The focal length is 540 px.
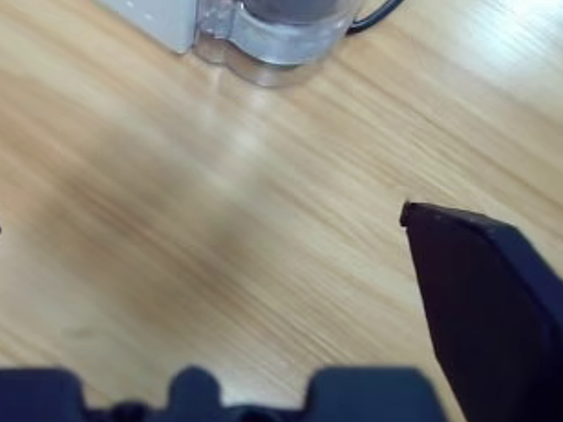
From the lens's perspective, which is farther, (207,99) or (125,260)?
(207,99)

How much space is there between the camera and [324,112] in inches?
12.20

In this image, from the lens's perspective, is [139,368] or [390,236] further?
[390,236]

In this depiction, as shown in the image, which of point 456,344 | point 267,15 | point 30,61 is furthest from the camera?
point 30,61

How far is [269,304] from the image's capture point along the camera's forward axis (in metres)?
0.28

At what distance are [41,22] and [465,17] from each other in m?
0.24

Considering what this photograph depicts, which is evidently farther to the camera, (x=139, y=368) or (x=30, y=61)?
(x=30, y=61)

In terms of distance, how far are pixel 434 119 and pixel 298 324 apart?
13.8cm

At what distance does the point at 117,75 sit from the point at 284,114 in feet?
0.31

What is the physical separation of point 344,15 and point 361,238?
11.1 centimetres

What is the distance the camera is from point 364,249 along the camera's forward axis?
0.30 meters

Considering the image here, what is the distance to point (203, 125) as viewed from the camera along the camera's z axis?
0.29 metres

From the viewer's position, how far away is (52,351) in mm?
249

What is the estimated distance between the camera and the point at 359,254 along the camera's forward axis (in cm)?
29.4

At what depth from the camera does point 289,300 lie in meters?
0.28

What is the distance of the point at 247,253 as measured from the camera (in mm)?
282

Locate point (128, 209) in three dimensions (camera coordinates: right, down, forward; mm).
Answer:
(-79, -1, 274)

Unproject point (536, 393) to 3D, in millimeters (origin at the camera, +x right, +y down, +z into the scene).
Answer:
(36, 26, 82)

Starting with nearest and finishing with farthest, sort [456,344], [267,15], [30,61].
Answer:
[456,344]
[267,15]
[30,61]

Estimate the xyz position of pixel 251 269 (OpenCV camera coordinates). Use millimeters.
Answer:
(-15, 30, 280)

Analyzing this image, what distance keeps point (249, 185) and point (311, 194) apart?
1.32 inches

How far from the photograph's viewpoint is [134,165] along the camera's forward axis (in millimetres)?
280

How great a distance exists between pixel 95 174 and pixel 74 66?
0.06 meters
